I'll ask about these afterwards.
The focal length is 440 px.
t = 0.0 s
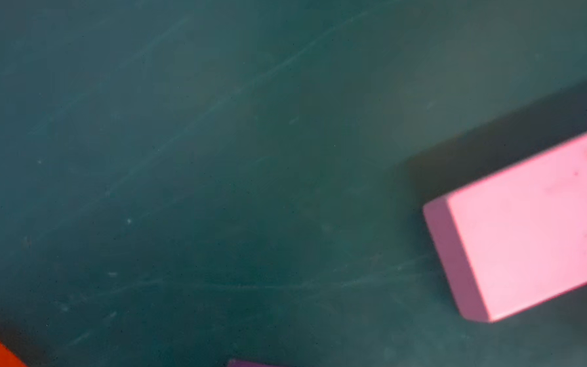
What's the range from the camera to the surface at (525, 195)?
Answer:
4.0 in.
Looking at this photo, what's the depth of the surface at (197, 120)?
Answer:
4.5 in.
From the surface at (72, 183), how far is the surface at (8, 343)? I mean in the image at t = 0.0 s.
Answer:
1.7 in.
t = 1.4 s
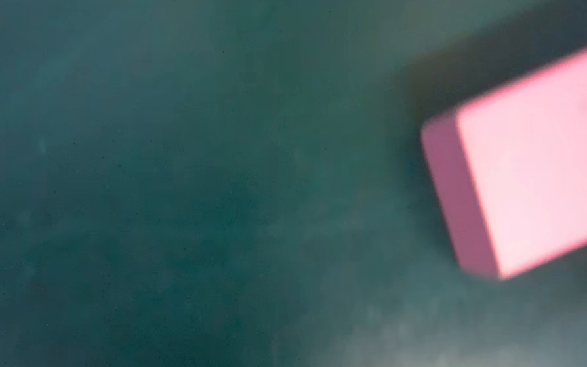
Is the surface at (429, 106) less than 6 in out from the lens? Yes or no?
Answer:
Yes.
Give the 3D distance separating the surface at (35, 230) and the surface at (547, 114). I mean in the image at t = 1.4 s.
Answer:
3.7 in.
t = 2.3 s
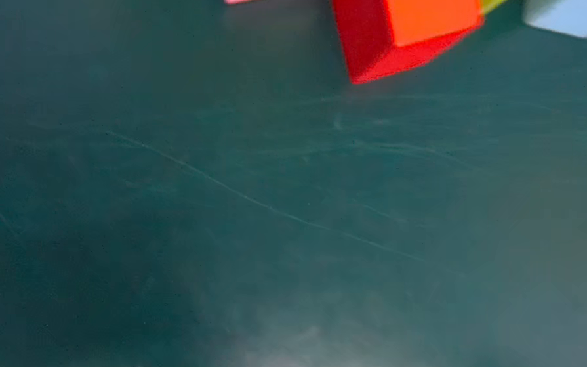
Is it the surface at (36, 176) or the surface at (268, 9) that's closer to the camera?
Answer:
The surface at (36, 176).
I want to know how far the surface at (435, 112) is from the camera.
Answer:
6.9 in.
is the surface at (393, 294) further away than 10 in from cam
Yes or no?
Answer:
No.
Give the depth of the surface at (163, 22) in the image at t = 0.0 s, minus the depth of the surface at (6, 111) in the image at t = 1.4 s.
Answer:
1.4 in.
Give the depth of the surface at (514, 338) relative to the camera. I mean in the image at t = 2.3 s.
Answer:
6.9 in.
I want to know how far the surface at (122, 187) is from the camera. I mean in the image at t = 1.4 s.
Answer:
3.3 in.
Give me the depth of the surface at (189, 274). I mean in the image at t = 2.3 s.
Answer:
5.6 in.
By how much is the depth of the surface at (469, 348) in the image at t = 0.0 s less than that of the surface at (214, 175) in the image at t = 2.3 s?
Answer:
1.5 in.
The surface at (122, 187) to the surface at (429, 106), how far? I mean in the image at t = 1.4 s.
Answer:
2.4 in.
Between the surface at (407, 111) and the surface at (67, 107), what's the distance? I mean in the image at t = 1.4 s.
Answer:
2.6 in.
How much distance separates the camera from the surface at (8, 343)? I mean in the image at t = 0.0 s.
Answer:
4.0 in.
